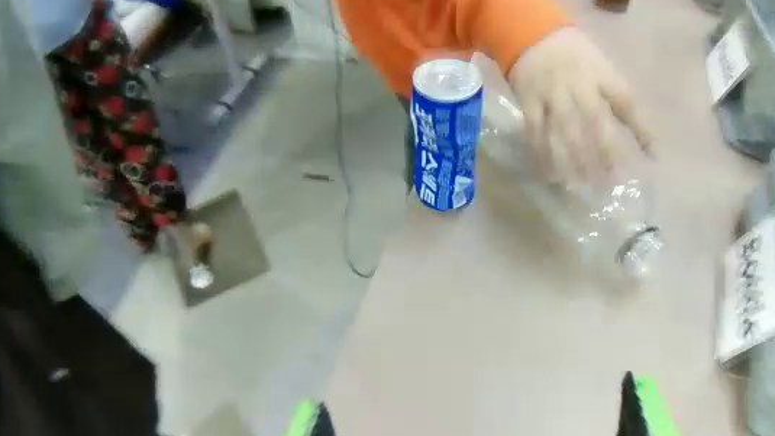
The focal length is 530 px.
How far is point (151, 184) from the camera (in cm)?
120.3
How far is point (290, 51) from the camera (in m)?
2.194
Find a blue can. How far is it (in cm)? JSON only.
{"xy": [446, 135], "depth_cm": 38.5}
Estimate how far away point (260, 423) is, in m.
1.214
